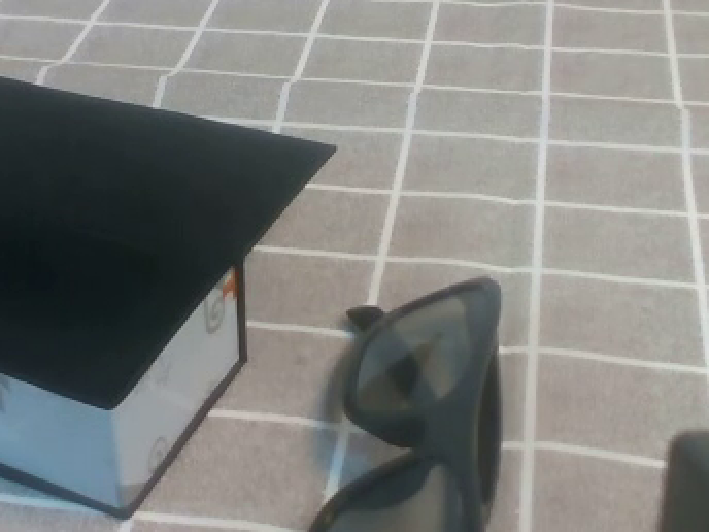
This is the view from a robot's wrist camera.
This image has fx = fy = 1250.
camera depth of pixel (543, 304)	381 mm
pixel (580, 7) distance from pixel (320, 124)	149 mm
pixel (320, 124) depth	470 mm
measured depth of pixel (580, 7)	551 mm
further back: pixel (388, 38) or pixel (66, 460)	pixel (388, 38)
depth at pixel (194, 73)	504 mm
